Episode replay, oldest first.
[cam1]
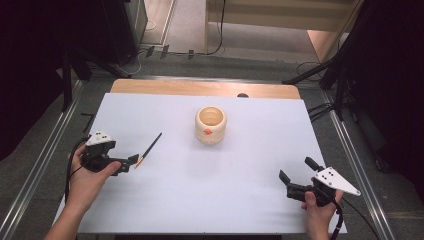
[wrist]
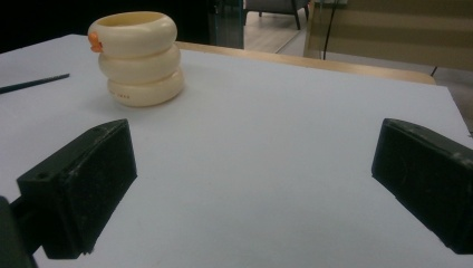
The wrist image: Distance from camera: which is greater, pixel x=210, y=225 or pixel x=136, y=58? pixel x=136, y=58
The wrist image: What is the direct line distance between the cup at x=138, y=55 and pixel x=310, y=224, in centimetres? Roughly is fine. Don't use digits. twenty-five centimetres
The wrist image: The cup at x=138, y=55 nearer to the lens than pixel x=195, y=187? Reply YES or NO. NO
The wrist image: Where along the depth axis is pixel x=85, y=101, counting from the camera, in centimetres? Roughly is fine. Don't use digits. thirty-four centimetres
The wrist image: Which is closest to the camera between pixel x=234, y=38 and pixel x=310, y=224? pixel x=310, y=224
